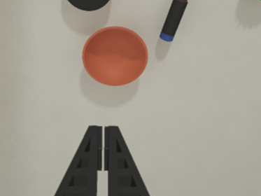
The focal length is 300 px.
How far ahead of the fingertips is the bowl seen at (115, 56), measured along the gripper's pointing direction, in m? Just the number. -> 0.268
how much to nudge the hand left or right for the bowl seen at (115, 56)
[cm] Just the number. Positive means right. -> 1.1
